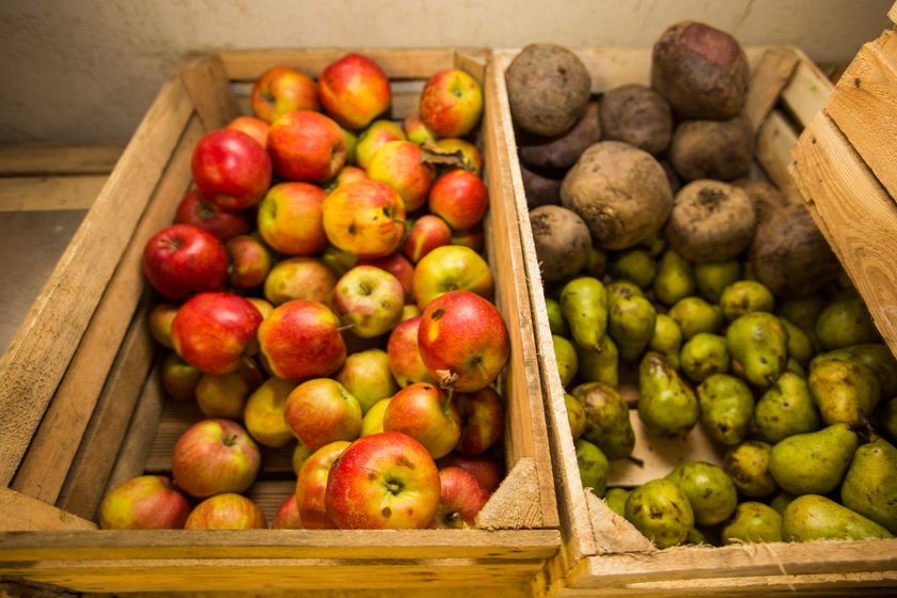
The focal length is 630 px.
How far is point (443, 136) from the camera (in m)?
0.73
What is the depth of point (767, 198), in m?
0.72
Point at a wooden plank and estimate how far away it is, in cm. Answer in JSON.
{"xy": [101, 341], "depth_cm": 57.4}
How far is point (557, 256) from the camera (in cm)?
64.2
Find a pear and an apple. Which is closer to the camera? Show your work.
Pear: at (813, 459), depth ≈ 53.0 cm
Apple: at (383, 484), depth ≈ 44.0 cm
Depths: 44.0 < 53.0
Closer to the camera: apple
